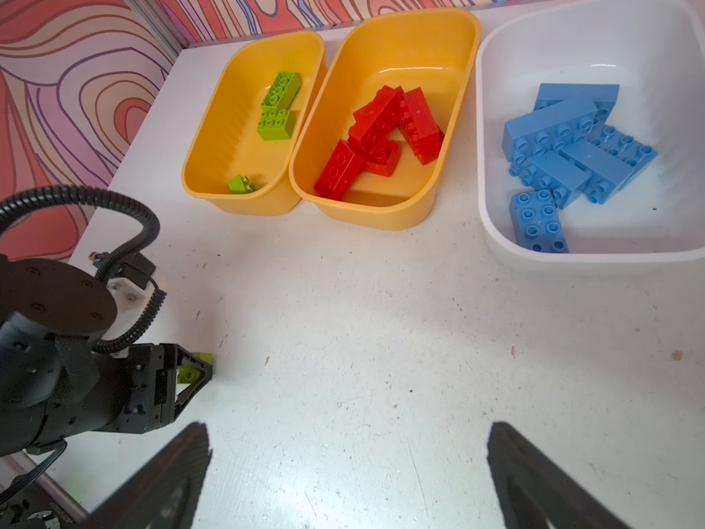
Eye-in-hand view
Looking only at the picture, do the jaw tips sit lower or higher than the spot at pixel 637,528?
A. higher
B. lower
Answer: A
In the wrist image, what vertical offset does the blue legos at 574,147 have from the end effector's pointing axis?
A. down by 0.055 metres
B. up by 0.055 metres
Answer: B
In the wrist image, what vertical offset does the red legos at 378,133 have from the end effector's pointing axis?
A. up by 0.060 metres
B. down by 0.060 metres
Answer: A
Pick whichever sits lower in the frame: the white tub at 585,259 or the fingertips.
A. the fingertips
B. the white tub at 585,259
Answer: A
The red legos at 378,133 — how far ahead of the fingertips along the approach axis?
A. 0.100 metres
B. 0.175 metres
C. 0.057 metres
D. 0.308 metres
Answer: D
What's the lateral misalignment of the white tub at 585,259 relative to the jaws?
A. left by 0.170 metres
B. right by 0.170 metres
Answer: B
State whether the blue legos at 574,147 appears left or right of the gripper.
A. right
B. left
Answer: A
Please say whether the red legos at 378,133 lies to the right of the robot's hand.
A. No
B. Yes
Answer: B
